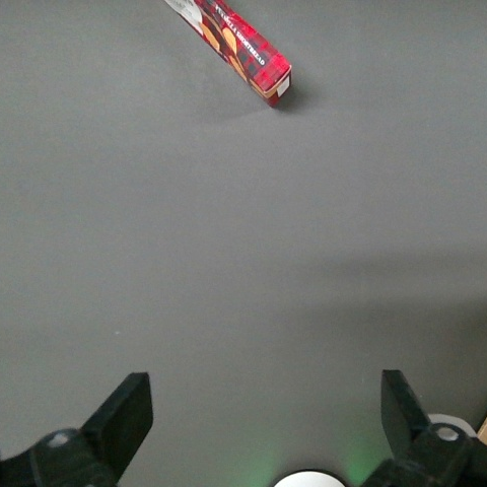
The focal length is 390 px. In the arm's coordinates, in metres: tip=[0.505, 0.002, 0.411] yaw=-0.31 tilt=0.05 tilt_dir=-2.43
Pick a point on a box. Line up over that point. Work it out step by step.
Box: at (240, 51)
Spot straight below the gripper: (289, 225)
Error right in the picture: about -0.048 m
Error up in the picture: about 0.207 m
Picture right, in the arm's axes = (cos(yaw), sin(yaw)) = (cos(-0.31), sin(-0.31)) = (0.952, -0.305)
Picture up, in the arm's axes = (-sin(yaw), cos(yaw)) = (0.305, 0.952)
Move = error right * picture right + error up * picture up = -0.048 * (0.952, -0.305) + 0.207 * (0.305, 0.952) = (0.017, 0.212) m
Goal = tip + move = (0.505, 0.002) + (0.017, 0.212) = (0.522, 0.214) m
Distance to move = sqrt(0.017^2 + 0.212^2) = 0.213 m
Lined up before the move (within 0.02 m)? 0.213 >= 0.02, so no
